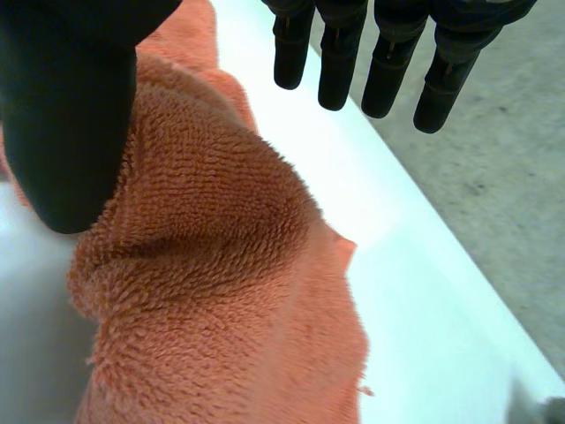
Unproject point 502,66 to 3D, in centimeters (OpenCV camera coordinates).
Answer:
(32.9, -21.0, 50.8)

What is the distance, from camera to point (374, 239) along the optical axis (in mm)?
357

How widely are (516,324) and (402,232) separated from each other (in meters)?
0.263

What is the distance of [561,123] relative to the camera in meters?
0.472

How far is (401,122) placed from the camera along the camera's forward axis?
60.7 cm

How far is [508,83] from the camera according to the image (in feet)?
1.655

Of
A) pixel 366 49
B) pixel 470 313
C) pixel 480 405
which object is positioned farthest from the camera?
pixel 366 49

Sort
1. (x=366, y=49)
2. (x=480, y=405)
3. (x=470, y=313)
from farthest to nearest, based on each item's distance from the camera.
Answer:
(x=366, y=49) > (x=470, y=313) > (x=480, y=405)

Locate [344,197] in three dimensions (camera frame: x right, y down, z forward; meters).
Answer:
(0.070, -0.013, 0.376)

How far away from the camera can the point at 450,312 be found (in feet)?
1.207

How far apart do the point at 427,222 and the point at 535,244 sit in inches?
6.51

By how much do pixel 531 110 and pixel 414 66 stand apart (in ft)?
0.630

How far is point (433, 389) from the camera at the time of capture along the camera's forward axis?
0.267 meters

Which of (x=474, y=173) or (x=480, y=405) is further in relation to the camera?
(x=474, y=173)

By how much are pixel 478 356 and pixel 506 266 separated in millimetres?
243

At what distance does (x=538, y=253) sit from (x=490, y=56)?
303mm

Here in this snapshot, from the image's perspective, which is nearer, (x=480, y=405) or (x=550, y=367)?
(x=480, y=405)

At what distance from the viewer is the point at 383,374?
24.2cm

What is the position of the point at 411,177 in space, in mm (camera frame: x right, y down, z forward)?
(228, -54, 598)

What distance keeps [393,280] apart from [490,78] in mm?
388

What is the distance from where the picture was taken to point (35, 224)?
0.138 m

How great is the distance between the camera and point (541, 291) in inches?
20.00
